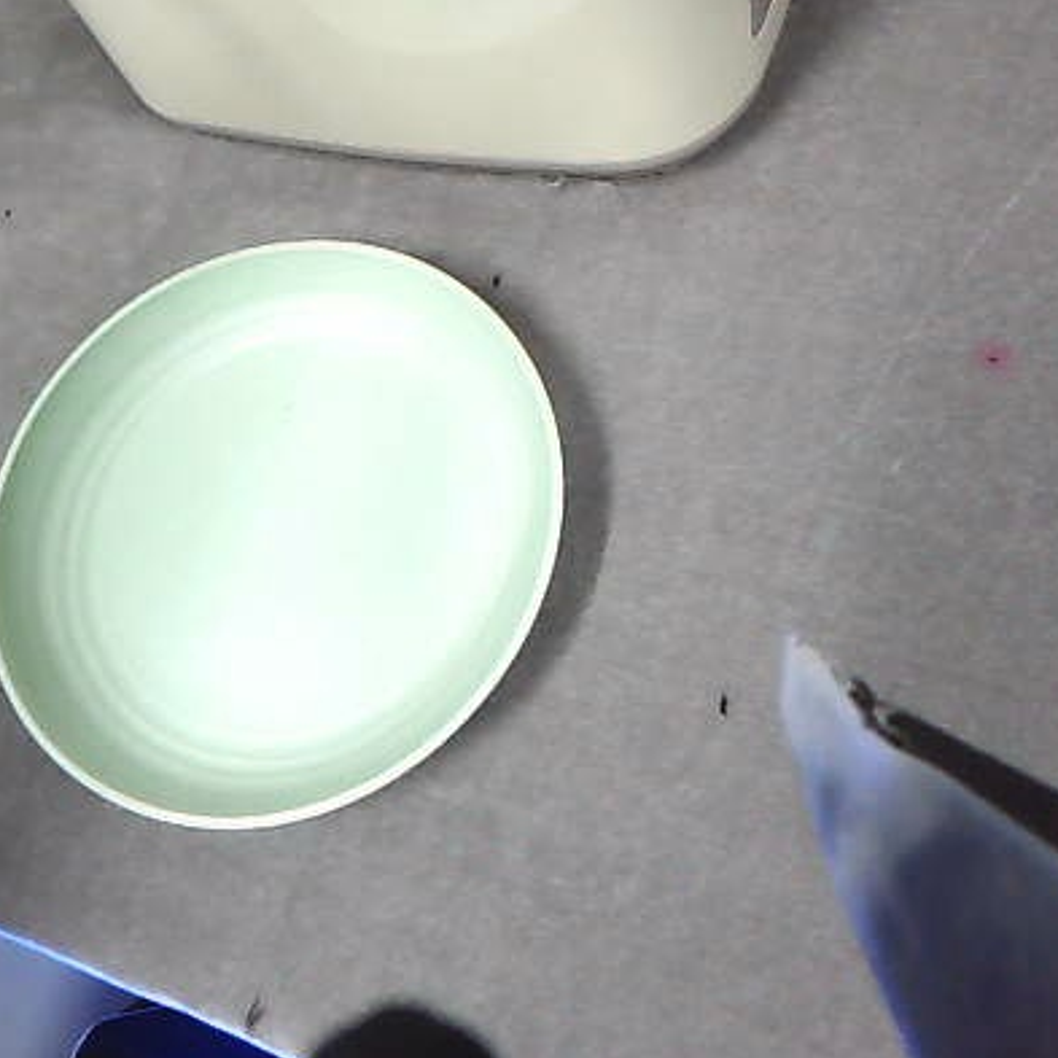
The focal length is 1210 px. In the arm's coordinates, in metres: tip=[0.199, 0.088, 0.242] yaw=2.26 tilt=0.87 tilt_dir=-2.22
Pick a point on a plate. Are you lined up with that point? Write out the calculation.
Plate: pixel (273, 534)
Going straight down, the gripper lands at: (599, 931)
Offset right in the image ≈ -0.100 m
Offset up in the image ≈ 0.126 m
Image right, in the arm's axes = (cos(yaw), sin(yaw)) = (cos(2.26), sin(2.26)) = (-0.636, 0.772)
Image up, in the arm's axes = (-sin(yaw), cos(yaw)) = (-0.772, -0.636)
Move = offset right × image right + offset up × image up = -0.100 × (-0.636, 0.772) + 0.126 × (-0.772, -0.636) = (-0.034, -0.157) m
Goal = tip + move = (0.199, 0.088) + (-0.034, -0.157) = (0.165, -0.069) m
Distance to move = √((-0.034)² + (-0.157)²) = 0.161 m
Lined up (within 0.02 m)? 0.161 ≥ 0.02, so no
